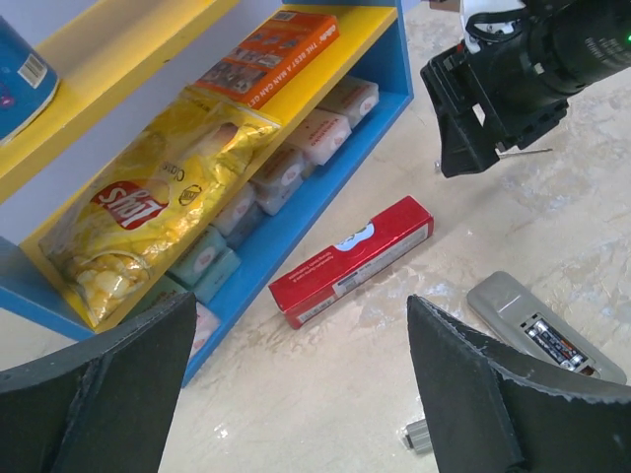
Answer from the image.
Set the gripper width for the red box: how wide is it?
5.0 centimetres

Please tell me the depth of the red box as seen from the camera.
39.5 centimetres

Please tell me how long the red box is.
18.3 centimetres

